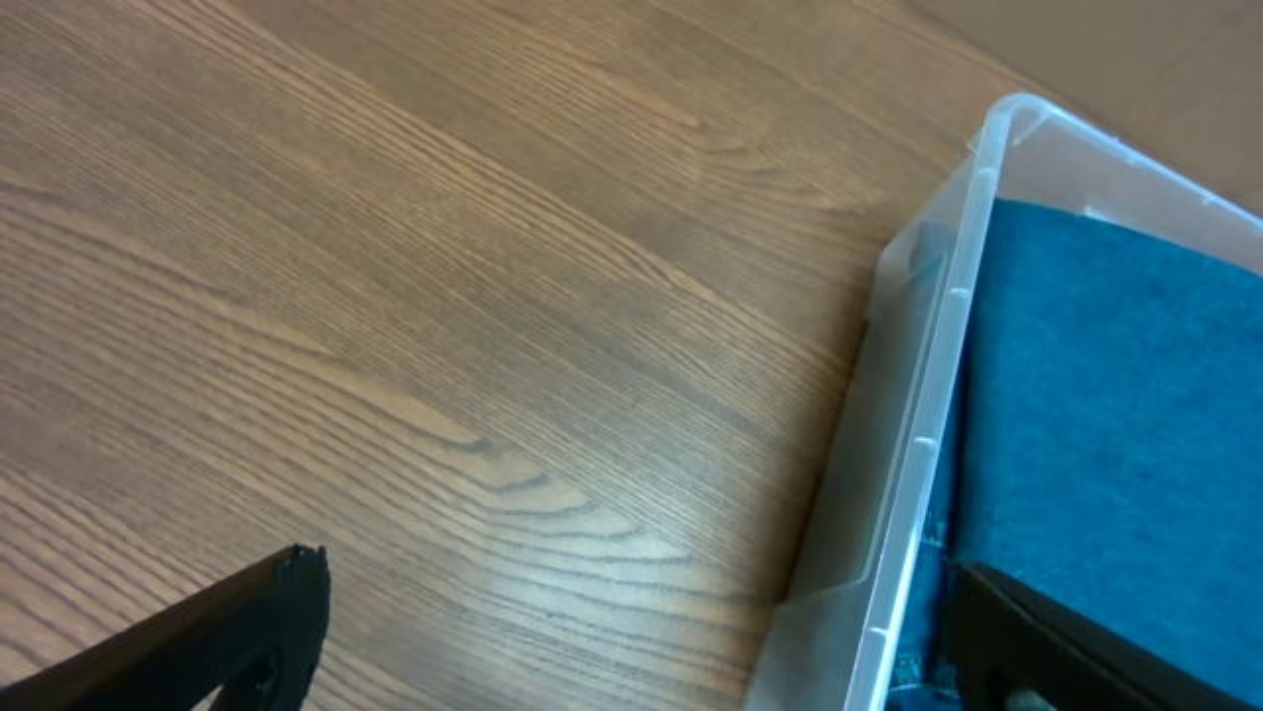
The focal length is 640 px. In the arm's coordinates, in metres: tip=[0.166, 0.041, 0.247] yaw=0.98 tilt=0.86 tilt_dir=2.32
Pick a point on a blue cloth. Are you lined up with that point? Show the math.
Blue cloth: pixel (1108, 482)
Going straight down, the gripper lands at: (504, 598)
Error right in the picture ≈ 0.258 m
Error up in the picture ≈ 0.049 m
Picture right, in the arm's axes = (cos(yaw), sin(yaw)) = (cos(0.98), sin(0.98)) = (0.557, 0.830)
Picture up, in the arm's axes = (-sin(yaw), cos(yaw)) = (-0.830, 0.557)
Move = error right × picture right + error up × picture up = 0.258 × (0.557, 0.830) + 0.049 × (-0.830, 0.557) = (0.103, 0.241) m
New position = tip + move = (0.166, 0.041) + (0.103, 0.241) = (0.269, 0.282) m
Distance to move = √(0.103² + 0.241²) = 0.262 m
Lined up (within 0.02 m)? 0.262 ≥ 0.02, so no
